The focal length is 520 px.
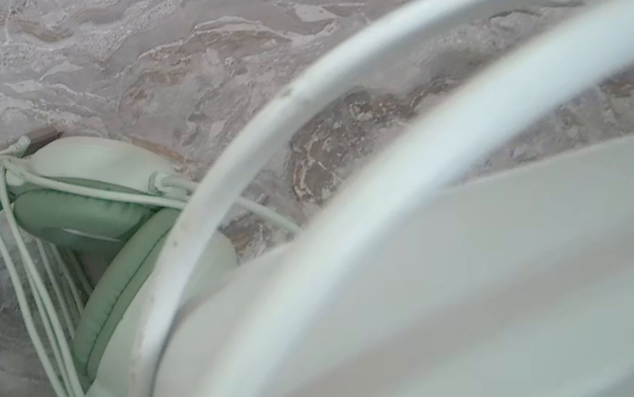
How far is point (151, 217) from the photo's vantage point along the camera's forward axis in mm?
257

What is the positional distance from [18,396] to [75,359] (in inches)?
3.37

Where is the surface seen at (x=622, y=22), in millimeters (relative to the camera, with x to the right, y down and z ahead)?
(27, -16, 60)

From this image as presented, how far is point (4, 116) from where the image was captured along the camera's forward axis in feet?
1.178

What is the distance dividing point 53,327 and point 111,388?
1.56 inches

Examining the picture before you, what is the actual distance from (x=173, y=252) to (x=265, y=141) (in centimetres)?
2.3

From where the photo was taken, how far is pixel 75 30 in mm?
407

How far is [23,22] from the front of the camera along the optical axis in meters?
0.402

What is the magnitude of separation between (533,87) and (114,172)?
0.764 feet

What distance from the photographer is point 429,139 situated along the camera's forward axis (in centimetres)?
5.8

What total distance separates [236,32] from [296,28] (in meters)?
0.051

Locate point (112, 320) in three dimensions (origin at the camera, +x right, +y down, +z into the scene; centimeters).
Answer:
(-9.3, 5.3, 22.8)

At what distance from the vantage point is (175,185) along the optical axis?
26.7cm

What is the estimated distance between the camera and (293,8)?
46.0 cm

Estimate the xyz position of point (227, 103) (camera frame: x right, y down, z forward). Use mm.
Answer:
(-71, -70, 405)

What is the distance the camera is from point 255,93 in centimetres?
41.4

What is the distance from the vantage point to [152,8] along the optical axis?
433 mm
